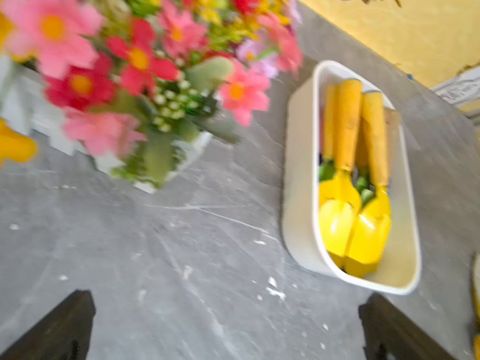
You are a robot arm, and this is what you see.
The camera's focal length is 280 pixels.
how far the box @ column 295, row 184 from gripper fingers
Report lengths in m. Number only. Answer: 0.227
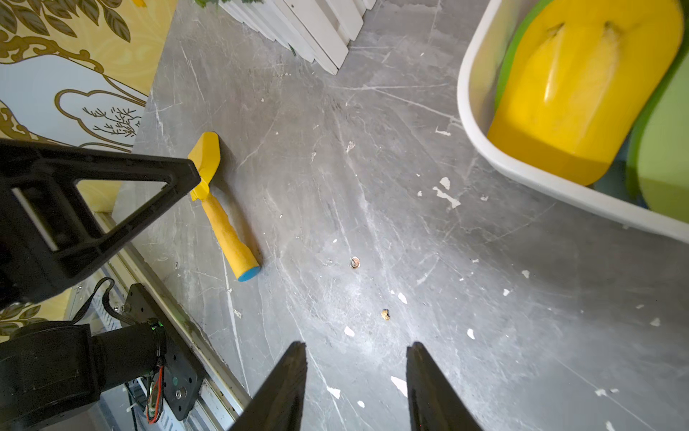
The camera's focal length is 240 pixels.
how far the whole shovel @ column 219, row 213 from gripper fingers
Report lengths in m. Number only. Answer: 0.244
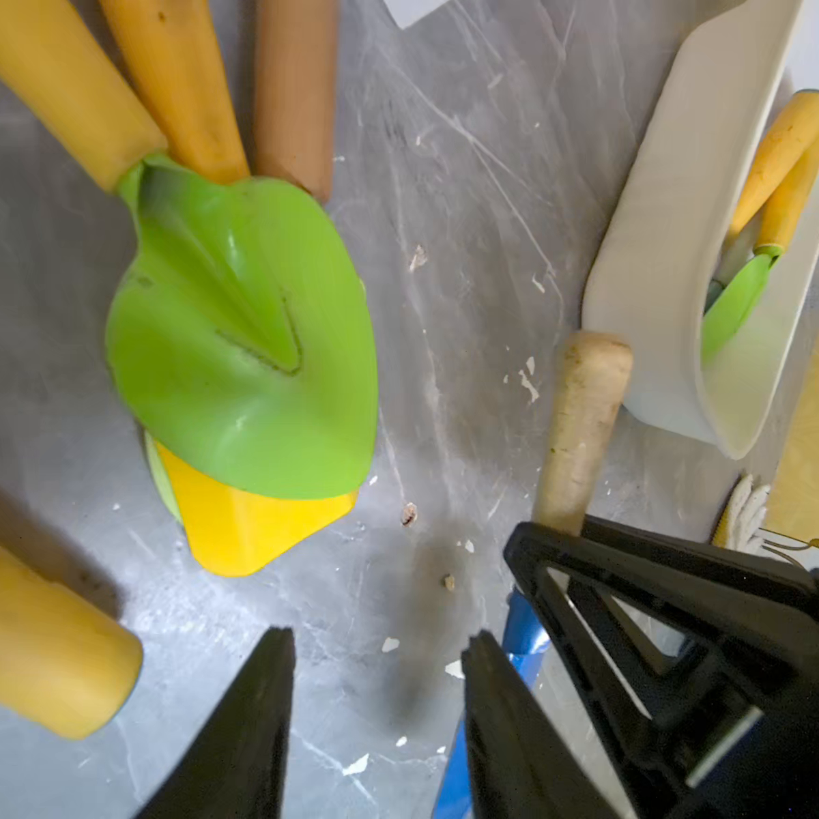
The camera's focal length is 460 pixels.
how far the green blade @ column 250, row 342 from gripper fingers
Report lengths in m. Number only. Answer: 0.072
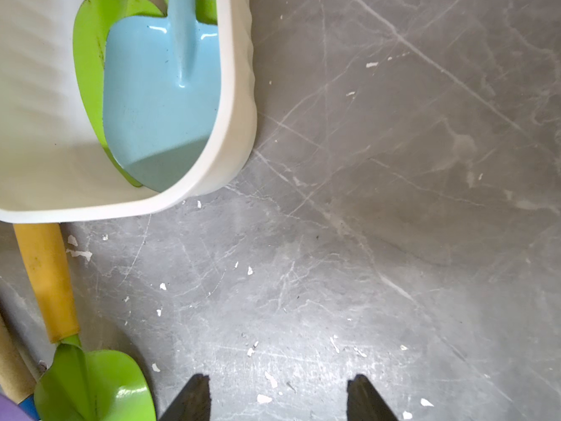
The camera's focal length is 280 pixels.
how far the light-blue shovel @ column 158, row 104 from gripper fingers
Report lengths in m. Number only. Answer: 0.150
